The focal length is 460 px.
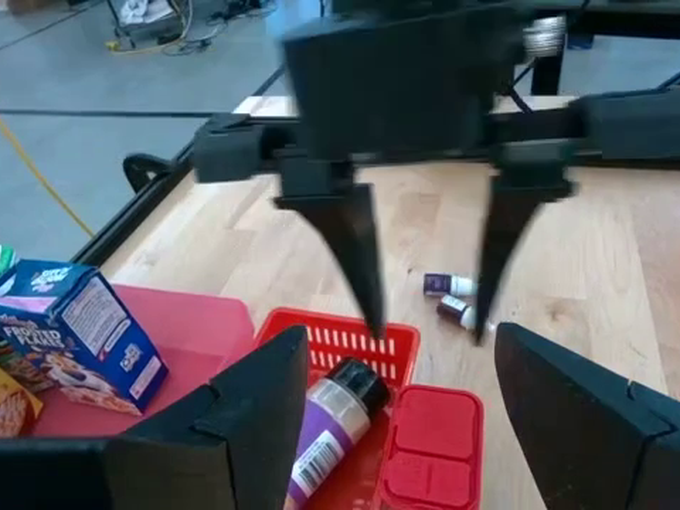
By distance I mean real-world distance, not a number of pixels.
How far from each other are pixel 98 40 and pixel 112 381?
5.047 metres

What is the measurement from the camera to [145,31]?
4.002 m

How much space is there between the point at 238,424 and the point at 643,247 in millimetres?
452

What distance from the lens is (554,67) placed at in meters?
1.279

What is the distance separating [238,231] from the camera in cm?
51.8

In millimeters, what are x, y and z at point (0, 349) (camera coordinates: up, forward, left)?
(-72, 354, 258)

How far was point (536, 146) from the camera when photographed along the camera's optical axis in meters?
0.162

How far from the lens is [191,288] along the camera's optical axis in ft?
1.516

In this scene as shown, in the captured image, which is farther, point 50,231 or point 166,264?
point 50,231

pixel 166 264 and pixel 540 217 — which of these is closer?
pixel 540 217

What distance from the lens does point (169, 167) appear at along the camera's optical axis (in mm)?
596

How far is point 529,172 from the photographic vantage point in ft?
0.530

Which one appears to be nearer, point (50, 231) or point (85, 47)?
point (50, 231)

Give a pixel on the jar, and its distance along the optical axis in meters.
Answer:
[323,417], 0.285 meters

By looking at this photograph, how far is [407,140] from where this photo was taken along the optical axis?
4.86 inches

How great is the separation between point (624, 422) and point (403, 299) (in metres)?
0.348

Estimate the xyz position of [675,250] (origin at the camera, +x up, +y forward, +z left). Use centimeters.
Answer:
(0.5, 39.8, -30.1)

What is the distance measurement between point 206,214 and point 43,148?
2.834 metres
